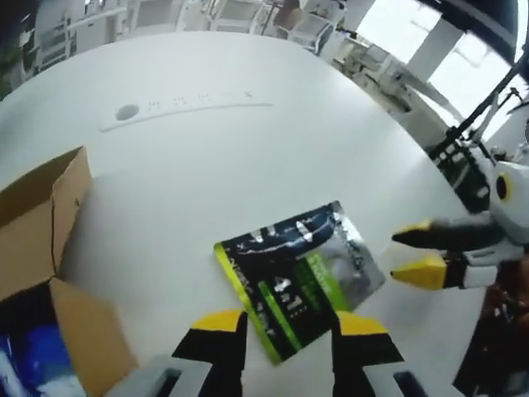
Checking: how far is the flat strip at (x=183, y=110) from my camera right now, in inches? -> 11.7
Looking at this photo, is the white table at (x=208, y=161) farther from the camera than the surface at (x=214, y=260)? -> yes
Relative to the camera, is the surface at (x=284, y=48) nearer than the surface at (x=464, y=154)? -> no
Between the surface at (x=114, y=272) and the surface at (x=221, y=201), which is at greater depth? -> surface at (x=221, y=201)
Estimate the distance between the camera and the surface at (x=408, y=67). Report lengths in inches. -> 121.8
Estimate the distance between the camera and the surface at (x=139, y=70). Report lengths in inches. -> 13.9
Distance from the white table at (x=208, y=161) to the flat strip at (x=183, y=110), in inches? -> 4.7
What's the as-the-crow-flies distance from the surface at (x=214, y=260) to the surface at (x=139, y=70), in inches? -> 17.8
